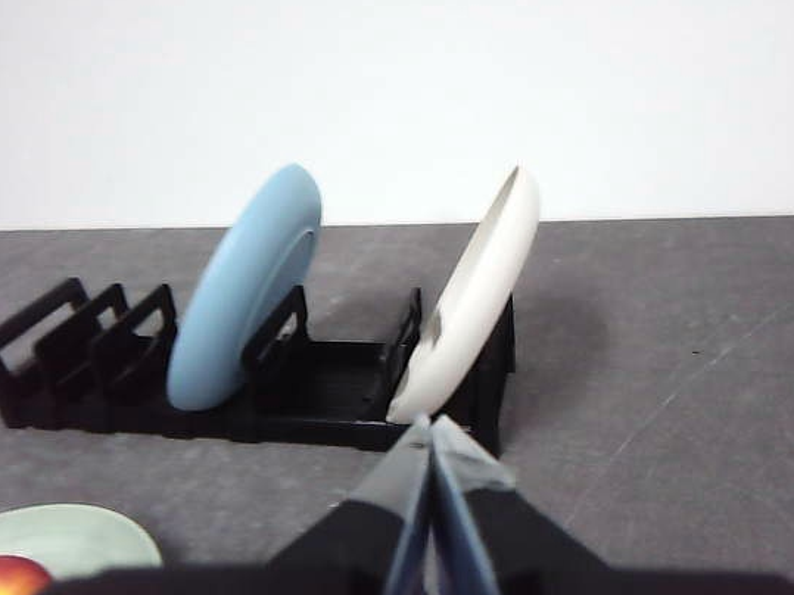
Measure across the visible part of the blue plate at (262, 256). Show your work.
Real size ~ 17.9 cm
Edge pixels: (175, 407), (311, 177)
Size in the image = sqrt((311 - 175)**2 + (407 - 177)**2) = 267 px
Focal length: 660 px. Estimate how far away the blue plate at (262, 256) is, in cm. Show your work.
Distance from the camera = focal length * real size / size in the image = 660 * 17.9 / 267 = 44.2 cm
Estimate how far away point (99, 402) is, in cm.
50.3
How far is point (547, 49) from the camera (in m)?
0.727
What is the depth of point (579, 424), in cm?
47.2
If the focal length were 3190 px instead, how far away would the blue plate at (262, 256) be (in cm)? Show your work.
Distance from the camera = focal length * real size / size in the image = 3190 * 17.9 / 267 = 213.9 cm
